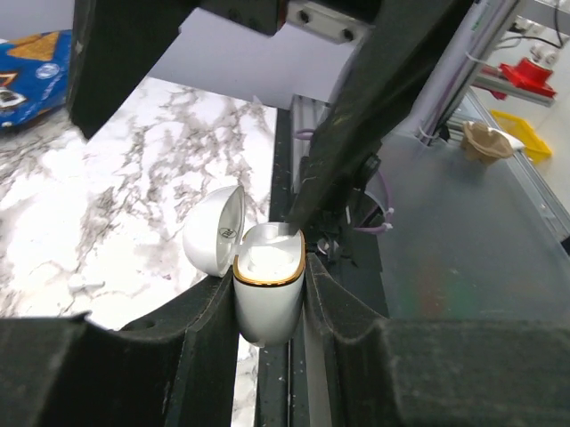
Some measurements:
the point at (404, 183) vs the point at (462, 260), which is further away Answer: the point at (404, 183)
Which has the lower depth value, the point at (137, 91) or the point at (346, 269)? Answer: the point at (346, 269)
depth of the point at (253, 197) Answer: approx. 504 millimetres
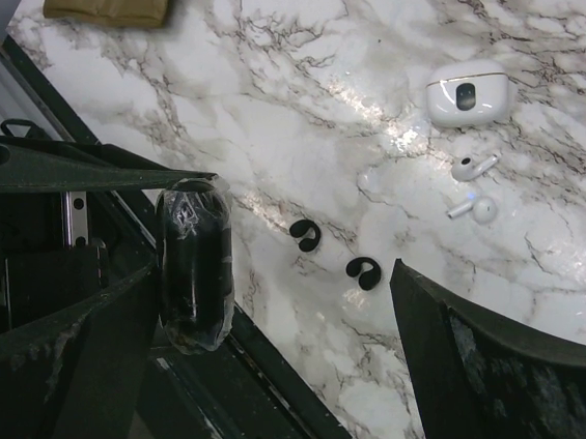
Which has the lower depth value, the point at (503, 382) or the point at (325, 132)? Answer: the point at (503, 382)
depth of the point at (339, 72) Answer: approx. 340 millimetres
